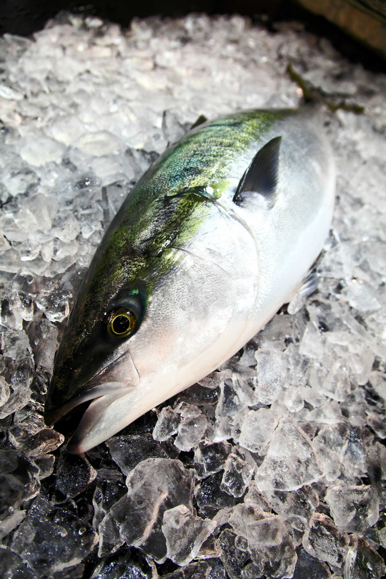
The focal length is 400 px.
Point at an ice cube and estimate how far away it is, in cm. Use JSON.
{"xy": [149, 504], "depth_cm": 27.5}
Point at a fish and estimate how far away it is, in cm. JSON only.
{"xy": [193, 266], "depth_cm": 28.0}
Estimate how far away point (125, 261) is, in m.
0.28
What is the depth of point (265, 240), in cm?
31.4
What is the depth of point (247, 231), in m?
0.30
